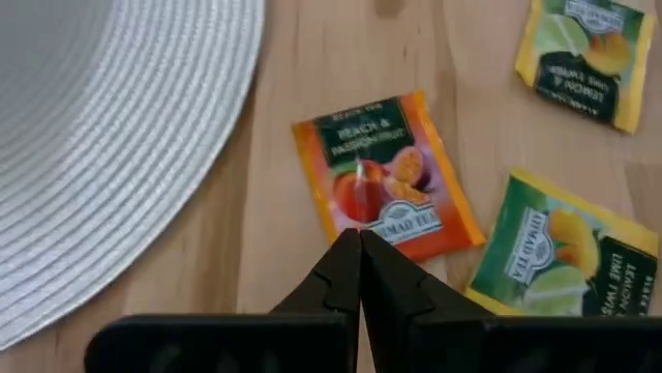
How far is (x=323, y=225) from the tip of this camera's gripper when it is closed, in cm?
3.9

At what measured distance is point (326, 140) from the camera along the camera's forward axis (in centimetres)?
15.4

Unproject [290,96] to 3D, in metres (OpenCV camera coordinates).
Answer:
(-0.021, -0.044, 0.160)

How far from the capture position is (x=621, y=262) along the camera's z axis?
0.148 meters

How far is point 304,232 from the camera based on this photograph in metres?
0.144

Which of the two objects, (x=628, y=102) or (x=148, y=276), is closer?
(x=148, y=276)

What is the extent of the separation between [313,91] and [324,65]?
1.5 cm

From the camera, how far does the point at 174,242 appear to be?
0.139 meters

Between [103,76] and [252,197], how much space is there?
0.091m

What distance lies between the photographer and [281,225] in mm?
144

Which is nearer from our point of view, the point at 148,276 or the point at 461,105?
the point at 148,276

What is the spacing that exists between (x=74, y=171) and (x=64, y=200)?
0.013m

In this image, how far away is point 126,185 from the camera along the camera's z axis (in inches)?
5.59

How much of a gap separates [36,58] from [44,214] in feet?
0.247

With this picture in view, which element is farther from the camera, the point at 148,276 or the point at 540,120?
the point at 540,120

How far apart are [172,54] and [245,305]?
0.121 m

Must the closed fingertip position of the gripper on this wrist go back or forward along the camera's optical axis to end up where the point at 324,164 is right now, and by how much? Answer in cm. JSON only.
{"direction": "forward", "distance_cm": 4.1}

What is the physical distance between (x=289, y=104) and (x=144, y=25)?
82 millimetres

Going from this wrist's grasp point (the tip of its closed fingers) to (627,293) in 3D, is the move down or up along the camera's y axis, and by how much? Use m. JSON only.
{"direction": "down", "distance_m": 0.026}

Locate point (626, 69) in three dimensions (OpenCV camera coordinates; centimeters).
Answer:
(15.2, -6.2, 17.2)

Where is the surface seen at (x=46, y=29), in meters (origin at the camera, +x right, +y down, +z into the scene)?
(-0.136, -0.076, 0.157)

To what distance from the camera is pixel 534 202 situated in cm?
15.1

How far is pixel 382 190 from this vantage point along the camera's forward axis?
148 millimetres

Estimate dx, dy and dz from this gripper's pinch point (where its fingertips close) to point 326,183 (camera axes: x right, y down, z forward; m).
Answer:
(-0.013, -0.021, 0.039)

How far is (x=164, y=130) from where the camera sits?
14.9cm
